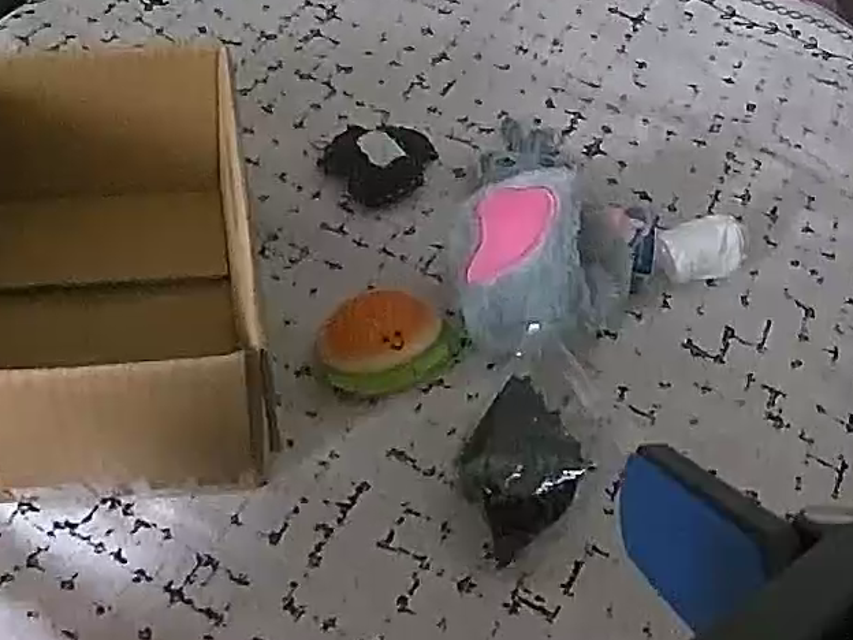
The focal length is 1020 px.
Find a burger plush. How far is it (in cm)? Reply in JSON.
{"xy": [384, 343], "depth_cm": 44.8}
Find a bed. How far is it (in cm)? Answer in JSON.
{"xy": [799, 10], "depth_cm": 71.3}
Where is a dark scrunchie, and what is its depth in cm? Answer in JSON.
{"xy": [376, 163], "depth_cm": 55.3}
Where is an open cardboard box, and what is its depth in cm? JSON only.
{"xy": [64, 275], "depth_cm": 49.7}
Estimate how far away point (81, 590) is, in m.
0.39
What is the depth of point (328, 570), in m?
0.39
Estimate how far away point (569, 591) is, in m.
0.39
